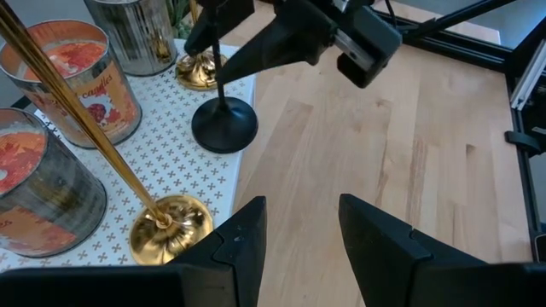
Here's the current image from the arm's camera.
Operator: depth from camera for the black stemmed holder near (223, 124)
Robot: 277 millimetres.
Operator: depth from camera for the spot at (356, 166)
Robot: 452 millimetres.
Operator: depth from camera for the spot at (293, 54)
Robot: 208 millimetres.
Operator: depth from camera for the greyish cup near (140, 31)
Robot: 281 millimetres.
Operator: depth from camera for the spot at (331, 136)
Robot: 481 millimetres.
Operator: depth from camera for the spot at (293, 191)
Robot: 418 millimetres.
